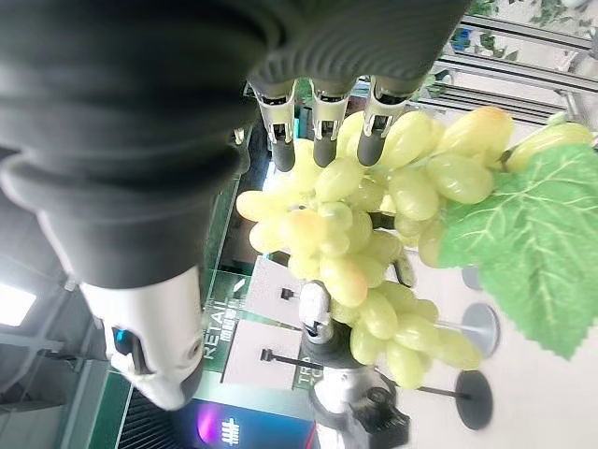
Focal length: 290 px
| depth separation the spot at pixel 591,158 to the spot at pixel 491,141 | 2.5 cm |
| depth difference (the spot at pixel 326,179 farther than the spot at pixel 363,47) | 9.6 cm |
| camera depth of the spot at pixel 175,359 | 10.7 cm |
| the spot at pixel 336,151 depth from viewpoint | 17.6 cm |
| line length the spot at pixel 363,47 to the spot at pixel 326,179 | 9.7 cm |
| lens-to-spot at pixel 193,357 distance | 11.5 cm |
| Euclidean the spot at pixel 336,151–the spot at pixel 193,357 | 13.4 cm |
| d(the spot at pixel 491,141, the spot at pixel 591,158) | 4.2 cm |
